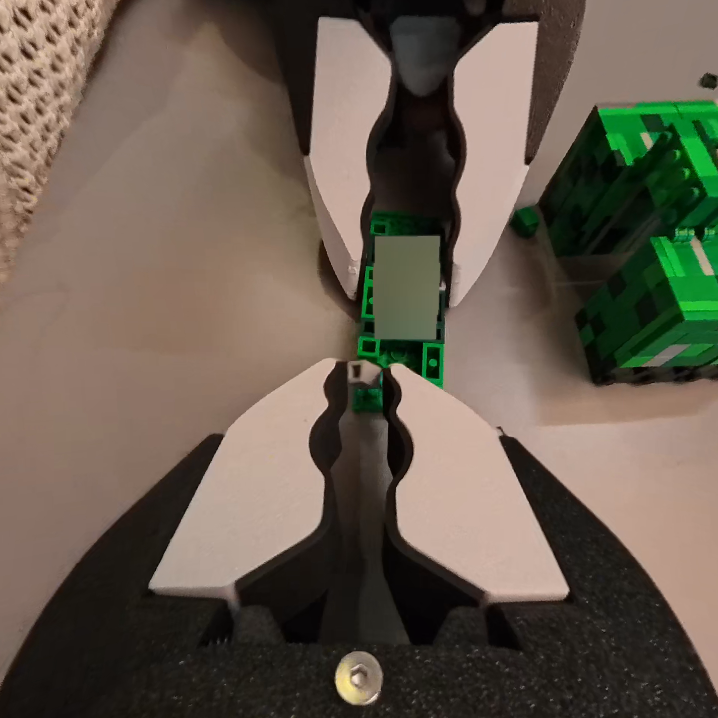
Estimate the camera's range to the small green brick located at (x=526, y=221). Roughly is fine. 8 inches
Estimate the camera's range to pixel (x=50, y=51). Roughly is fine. 8 inches
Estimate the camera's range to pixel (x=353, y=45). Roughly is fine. 6 inches
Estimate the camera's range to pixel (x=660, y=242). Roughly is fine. 5 inches
